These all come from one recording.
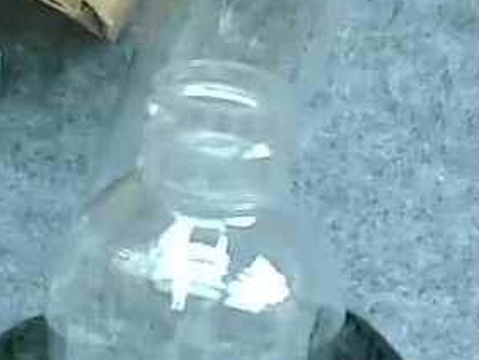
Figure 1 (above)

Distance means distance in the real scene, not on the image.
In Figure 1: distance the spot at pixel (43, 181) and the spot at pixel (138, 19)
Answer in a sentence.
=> I'd say 4.8 cm.
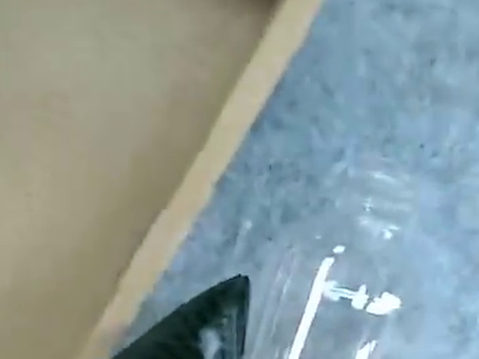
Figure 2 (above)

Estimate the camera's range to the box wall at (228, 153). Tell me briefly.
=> Approximately 10.0 cm.
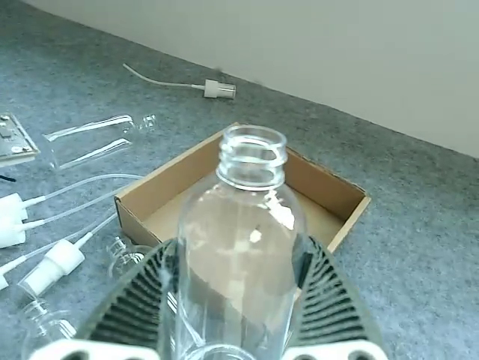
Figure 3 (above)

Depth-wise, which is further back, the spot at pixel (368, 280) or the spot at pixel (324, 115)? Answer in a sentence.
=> The spot at pixel (324, 115) is further away.
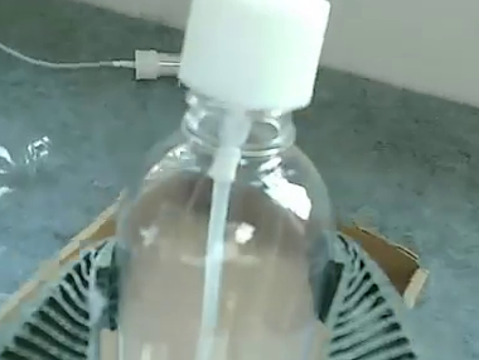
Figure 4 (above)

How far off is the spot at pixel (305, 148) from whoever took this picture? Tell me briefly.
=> Roughly 40.0 cm from the viewpoint.
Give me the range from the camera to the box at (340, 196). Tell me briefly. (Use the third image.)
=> Approximately 31.3 cm.
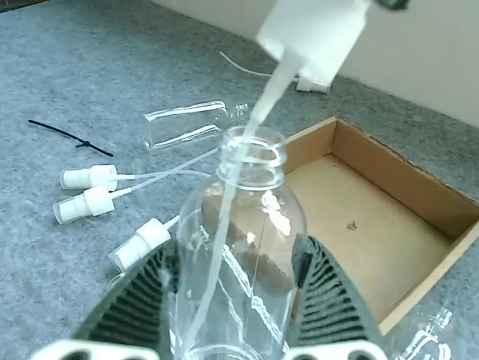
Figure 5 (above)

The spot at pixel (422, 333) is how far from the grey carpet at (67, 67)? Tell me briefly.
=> Straight line: 47.4 cm.
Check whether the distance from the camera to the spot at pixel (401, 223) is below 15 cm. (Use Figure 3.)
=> no
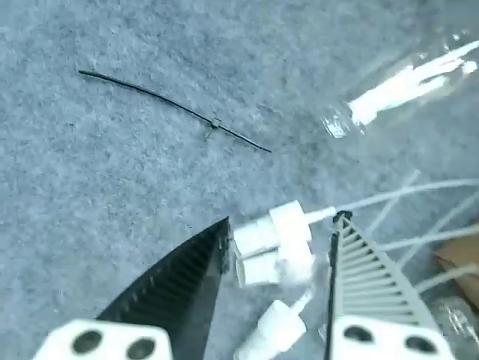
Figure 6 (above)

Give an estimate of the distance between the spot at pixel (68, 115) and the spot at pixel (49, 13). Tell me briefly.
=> ~5.1 cm
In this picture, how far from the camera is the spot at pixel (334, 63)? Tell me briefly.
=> 17.6 cm or so.
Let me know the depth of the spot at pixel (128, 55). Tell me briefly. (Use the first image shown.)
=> About 19.2 cm.
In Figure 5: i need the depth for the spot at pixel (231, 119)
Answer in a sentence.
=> It's about 37.0 cm away.
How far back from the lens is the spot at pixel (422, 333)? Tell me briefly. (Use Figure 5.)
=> Maybe 22.6 cm.
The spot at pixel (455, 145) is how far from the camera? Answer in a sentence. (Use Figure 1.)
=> It's about 20.2 cm away.
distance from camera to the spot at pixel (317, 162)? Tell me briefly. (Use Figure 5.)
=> Estimated at 33.6 cm.
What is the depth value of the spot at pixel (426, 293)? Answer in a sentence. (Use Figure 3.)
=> It's roughly 28.3 cm from the lens.
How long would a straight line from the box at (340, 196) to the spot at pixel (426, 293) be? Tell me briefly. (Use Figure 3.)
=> Roughly 10.6 cm.
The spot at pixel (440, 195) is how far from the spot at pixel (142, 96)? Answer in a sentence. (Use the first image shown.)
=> My estimate is 8.1 cm.
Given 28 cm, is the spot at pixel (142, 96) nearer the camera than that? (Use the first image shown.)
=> yes
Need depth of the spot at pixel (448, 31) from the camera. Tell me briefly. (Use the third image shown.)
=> Somewhere near 36.9 cm.
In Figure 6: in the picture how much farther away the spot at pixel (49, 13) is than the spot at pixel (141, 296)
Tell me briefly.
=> 7.8 cm.
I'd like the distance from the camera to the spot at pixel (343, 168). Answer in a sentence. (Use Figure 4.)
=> That's 38.8 cm.
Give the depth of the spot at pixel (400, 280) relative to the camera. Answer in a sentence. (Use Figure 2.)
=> Its depth is about 14.7 cm.
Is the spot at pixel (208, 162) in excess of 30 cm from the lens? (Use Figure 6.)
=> no
